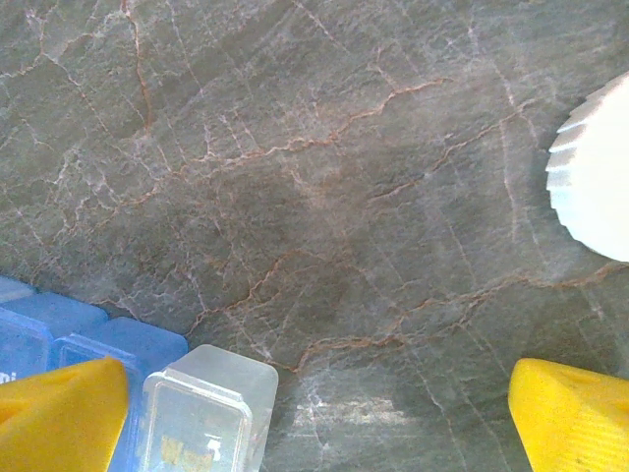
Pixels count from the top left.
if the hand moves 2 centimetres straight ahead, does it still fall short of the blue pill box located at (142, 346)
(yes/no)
No
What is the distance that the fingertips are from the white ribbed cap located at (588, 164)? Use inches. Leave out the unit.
2.9
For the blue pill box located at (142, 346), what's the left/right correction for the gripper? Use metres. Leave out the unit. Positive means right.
-0.047
